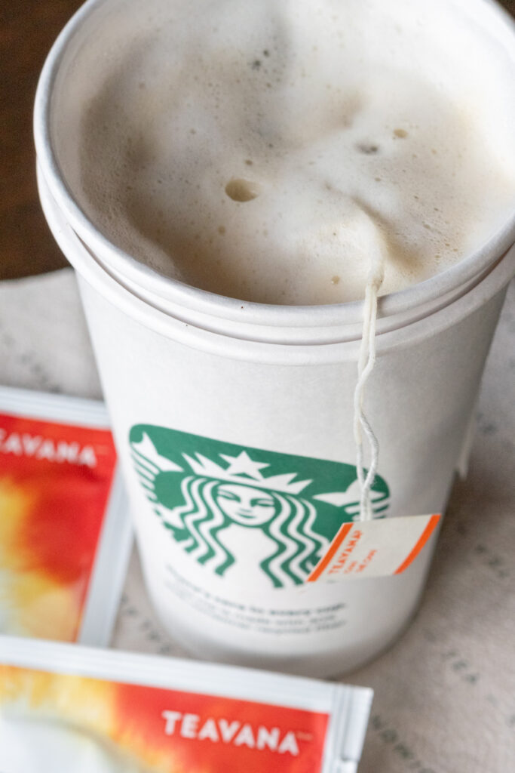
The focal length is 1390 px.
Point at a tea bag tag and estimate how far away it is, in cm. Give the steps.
Position in the image: (375, 547)
Edge pixels: (308, 578), (439, 521)
Size in pixels = √((439 − 308)² + (578 − 521)²) = 143 px
Physical size ≈ 3.2 cm
Depth = focal length × physical size ÷ size in pixels = 1390 × 3.2 ÷ 143 = 31.1 cm
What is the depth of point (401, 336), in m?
0.272
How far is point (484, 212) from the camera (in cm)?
28.8
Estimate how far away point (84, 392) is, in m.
0.456
